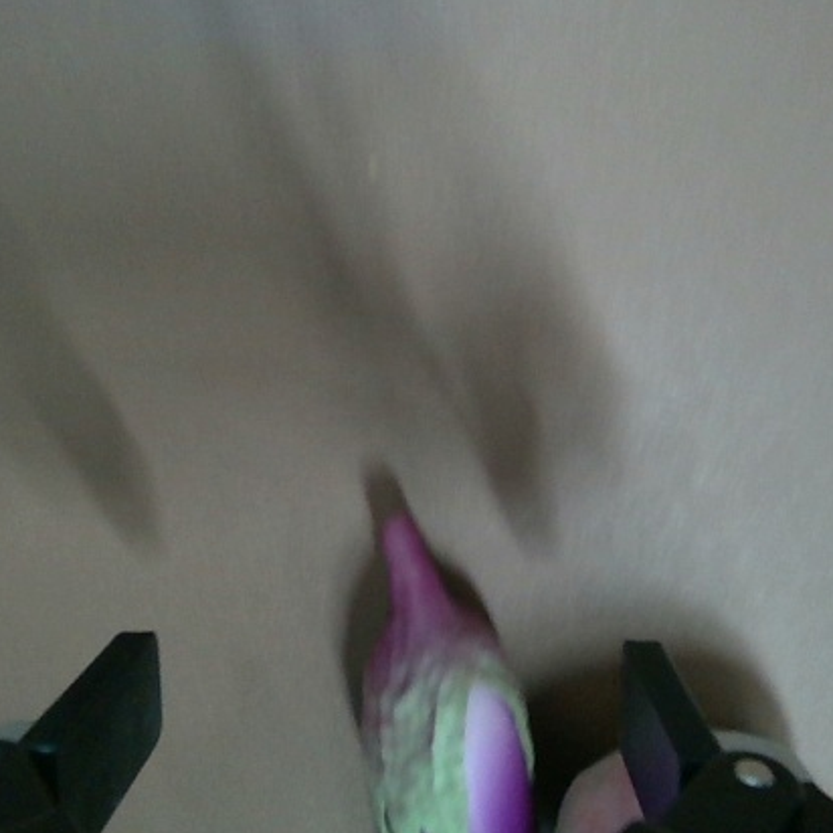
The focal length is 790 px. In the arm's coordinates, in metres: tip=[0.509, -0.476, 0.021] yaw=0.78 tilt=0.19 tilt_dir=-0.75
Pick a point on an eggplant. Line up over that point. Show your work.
Eggplant: pixel (445, 706)
Going straight down, the gripper lands at: (393, 663)
Error right in the picture ≈ 0.011 m
Error up in the picture ≈ -0.006 m
Picture right, in the arm's axes = (cos(yaw), sin(yaw)) = (cos(0.78), sin(0.78)) = (0.711, 0.703)
Picture up, in the arm's axes = (-sin(yaw), cos(yaw)) = (-0.703, 0.711)
Move = error right × picture right + error up × picture up = 0.011 × (0.711, 0.703) + (-0.006) × (-0.703, 0.711) = (0.012, 0.003) m
Target = tip + move = (0.509, -0.476) + (0.012, 0.003) = (0.521, -0.473) m
Length of the move = √(0.012² + 0.003²) = 0.012 m
Lined up before moving (within 0.02 m)? 0.012 < 0.02, so yes
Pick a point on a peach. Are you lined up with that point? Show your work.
Peach: pixel (595, 815)
Going straight down, the gripper lands at: (393, 663)
Error right in the picture ≈ 0.044 m
Error up in the picture ≈ -0.034 m
Picture right, in the arm's axes = (cos(yaw), sin(yaw)) = (cos(0.78), sin(0.78)) = (0.711, 0.703)
Picture up, in the arm's axes = (-sin(yaw), cos(yaw)) = (-0.703, 0.711)
Move = error right × picture right + error up × picture up = 0.044 × (0.711, 0.703) + (-0.034) × (-0.703, 0.711) = (0.055, 0.007) m
Target = tip + move = (0.509, -0.476) + (0.055, 0.007) = (0.564, -0.469) m
Length of the move = √(0.055² + 0.007²) = 0.055 m
Lined up (within 0.02 m)? 0.055 ≥ 0.02, so no
